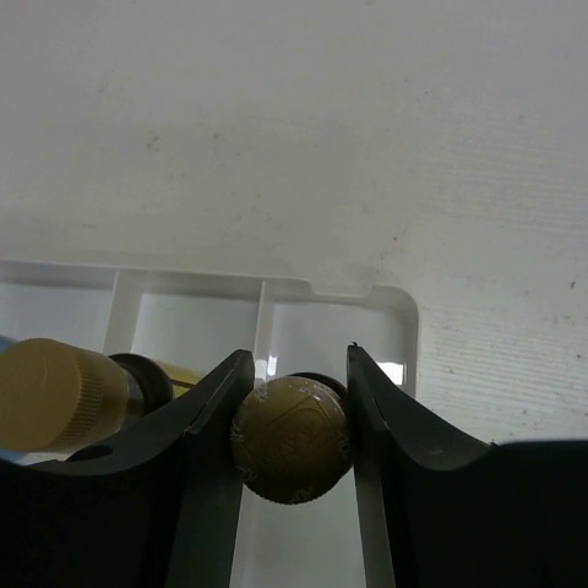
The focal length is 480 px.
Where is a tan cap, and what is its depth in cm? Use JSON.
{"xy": [290, 439], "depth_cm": 10.5}
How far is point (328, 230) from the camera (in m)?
0.290
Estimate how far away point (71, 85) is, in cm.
33.2
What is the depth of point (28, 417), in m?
0.115
